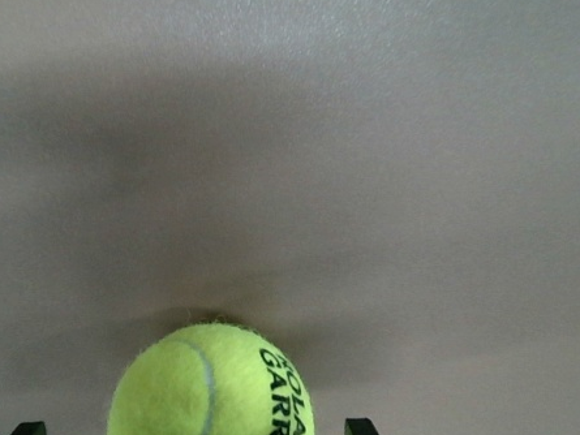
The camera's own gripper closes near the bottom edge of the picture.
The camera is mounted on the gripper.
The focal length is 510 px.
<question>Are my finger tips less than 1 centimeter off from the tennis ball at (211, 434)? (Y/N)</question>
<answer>N</answer>
